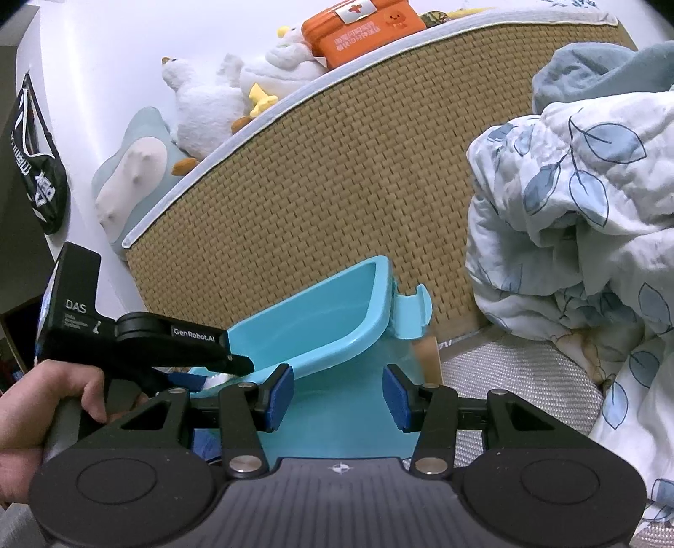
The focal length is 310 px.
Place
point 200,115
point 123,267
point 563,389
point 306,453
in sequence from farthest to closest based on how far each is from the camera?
point 123,267
point 200,115
point 306,453
point 563,389

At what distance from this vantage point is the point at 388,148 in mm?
408

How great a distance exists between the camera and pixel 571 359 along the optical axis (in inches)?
8.94

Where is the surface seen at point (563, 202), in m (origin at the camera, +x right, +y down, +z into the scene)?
(0.131, -0.056, 0.141)

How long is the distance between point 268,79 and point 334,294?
16.00 inches

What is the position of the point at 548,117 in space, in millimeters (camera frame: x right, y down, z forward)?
(149, -129, 157)

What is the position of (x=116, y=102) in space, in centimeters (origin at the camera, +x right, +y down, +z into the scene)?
(-63.4, -56.5, 59.5)

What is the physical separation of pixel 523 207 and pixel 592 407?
0.17 m

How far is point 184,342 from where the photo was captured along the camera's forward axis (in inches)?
7.74

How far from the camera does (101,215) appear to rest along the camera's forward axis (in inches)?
22.99

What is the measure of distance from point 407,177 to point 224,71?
0.47 metres

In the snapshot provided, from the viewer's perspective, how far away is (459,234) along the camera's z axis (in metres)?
0.41

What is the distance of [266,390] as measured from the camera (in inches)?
3.87

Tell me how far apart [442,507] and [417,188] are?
1.398 ft

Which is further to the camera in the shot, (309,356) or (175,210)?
(175,210)

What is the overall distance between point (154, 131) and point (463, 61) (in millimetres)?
654

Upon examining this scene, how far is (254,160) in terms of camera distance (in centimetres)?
45.4

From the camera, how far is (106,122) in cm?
61.6

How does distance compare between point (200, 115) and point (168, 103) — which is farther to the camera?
point (168, 103)

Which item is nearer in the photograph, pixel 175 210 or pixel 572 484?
pixel 572 484

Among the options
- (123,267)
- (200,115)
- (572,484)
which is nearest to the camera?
(572,484)

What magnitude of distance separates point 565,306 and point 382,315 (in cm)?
17.6

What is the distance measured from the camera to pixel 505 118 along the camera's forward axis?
35.6 centimetres
